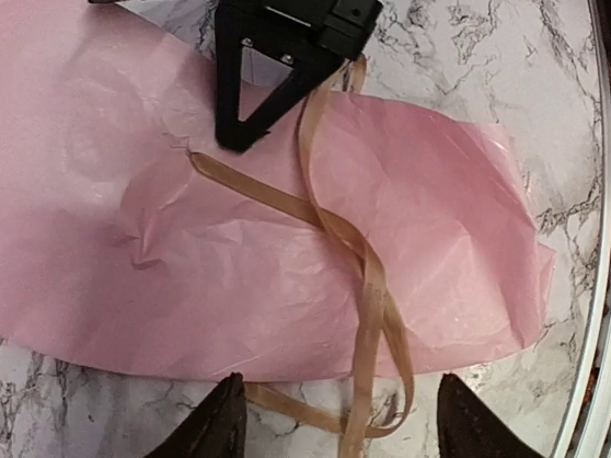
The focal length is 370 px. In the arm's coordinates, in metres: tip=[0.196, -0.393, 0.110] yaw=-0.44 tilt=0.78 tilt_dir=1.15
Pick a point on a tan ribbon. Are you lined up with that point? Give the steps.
Tan ribbon: pixel (379, 316)
Where the gripper would land if it went straight down: (343, 368)
Error right in the image ≈ 0.017 m
Error up in the image ≈ 0.025 m
Image right, in the arm's axes = (cos(yaw), sin(yaw)) = (cos(-0.44), sin(-0.44)) = (0.905, -0.426)
Image up, in the arm's axes = (-sin(yaw), cos(yaw)) = (0.426, 0.905)
Move = error right · image right + error up · image up = 0.017 · (0.905, -0.426) + 0.025 · (0.426, 0.905) = (0.026, 0.015) m
New position = tip + move = (0.196, -0.393) + (0.026, 0.015) = (0.222, -0.378) m
Distance to move = √(0.026² + 0.015²) = 0.030 m
Lined up (within 0.02 m)? 0.030 ≥ 0.02, so no
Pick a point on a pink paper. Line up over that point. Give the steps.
Pink paper: pixel (124, 263)
Where the gripper would land if it went straight down: (343, 368)
Error right in the image ≈ -0.118 m
Error up in the image ≈ 0.048 m
Image right, in the arm's axes = (cos(yaw), sin(yaw)) = (cos(-0.44), sin(-0.44)) = (0.905, -0.426)
Image up, in the arm's axes = (-sin(yaw), cos(yaw)) = (0.426, 0.905)
Move = error right · image right + error up · image up = -0.118 · (0.905, -0.426) + 0.048 · (0.426, 0.905) = (-0.086, 0.094) m
New position = tip + move = (0.196, -0.393) + (-0.086, 0.094) = (0.110, -0.299) m
Distance to move = √((-0.086)² + 0.094²) = 0.127 m
Lined up already (within 0.02 m)? 0.127 ≥ 0.02, so no
